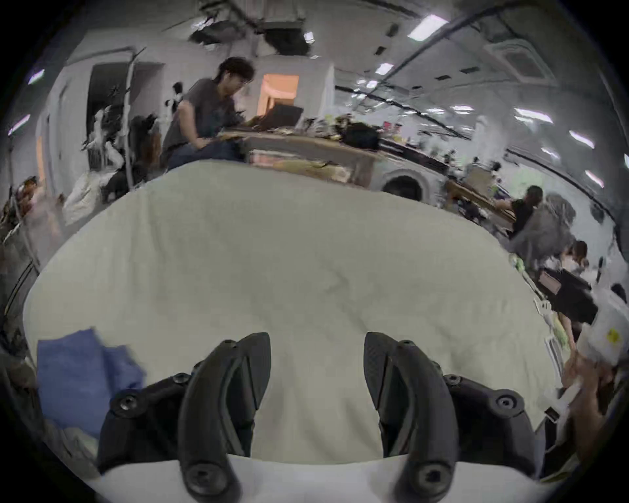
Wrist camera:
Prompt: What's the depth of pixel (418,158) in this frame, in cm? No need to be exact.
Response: 106 centimeters

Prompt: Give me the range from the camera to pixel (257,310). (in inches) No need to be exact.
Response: 10 inches

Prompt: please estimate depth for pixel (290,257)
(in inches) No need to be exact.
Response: 14 inches

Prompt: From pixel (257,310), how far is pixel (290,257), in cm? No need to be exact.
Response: 13 centimeters

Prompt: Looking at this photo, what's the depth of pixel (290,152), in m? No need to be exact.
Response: 1.06 meters

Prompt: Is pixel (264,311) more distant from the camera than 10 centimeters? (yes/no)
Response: Yes

